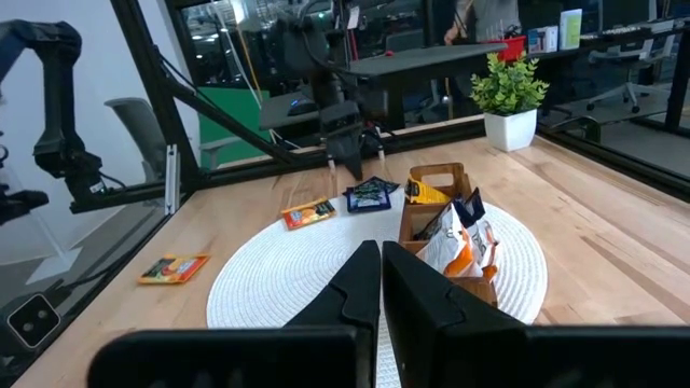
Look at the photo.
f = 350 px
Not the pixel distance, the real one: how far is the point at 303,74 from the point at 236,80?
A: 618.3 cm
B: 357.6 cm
B: 357.6 cm
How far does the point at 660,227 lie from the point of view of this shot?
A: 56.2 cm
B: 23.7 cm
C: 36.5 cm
C: 36.5 cm
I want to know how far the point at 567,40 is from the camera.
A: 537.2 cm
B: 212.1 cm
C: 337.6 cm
B: 212.1 cm
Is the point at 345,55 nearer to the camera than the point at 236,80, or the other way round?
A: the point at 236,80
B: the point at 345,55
B: the point at 345,55
